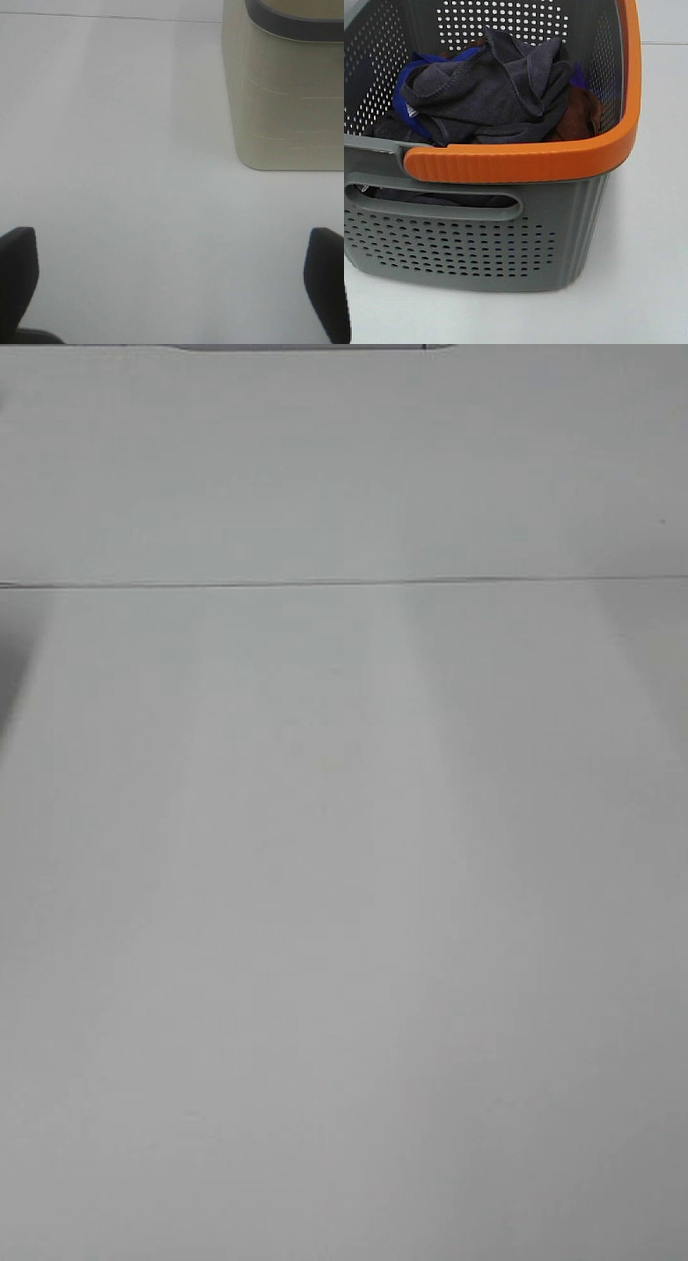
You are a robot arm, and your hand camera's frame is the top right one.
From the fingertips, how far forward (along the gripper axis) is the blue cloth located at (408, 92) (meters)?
Roughly 0.310 m ahead of the tips.
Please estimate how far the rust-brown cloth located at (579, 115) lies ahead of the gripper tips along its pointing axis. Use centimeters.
34.7 cm from the fingertips.
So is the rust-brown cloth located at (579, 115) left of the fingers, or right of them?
Right, I think.
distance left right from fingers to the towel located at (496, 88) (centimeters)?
Approximately 1.7 cm left.
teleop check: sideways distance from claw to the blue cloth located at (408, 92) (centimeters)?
9.9 cm left to line up with the blue cloth located at (408, 92).
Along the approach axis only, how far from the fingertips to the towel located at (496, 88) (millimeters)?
Approximately 310 mm.
